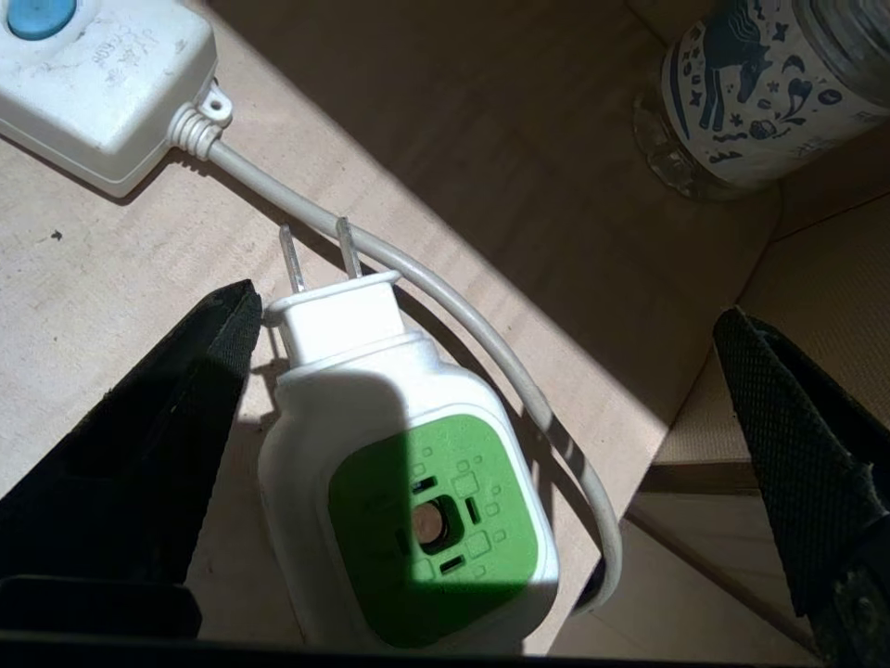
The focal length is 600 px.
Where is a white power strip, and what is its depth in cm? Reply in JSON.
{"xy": [73, 72], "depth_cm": 15.5}
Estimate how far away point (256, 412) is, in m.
0.18
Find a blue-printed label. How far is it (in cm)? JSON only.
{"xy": [761, 108], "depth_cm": 20.7}
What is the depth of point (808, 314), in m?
0.22
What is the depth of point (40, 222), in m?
0.17
